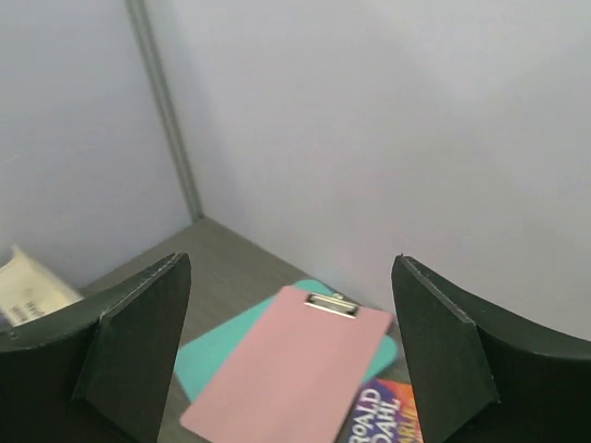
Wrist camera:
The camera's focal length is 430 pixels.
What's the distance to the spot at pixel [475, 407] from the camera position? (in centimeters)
around 8.1 centimeters
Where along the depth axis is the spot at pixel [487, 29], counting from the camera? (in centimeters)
around 39.3 centimeters
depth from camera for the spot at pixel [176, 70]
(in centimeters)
around 81.8 centimeters
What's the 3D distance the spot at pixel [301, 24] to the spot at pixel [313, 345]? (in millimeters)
around 481 millimeters
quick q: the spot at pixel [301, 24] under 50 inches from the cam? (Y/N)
Y
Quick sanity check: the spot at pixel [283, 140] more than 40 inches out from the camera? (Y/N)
N
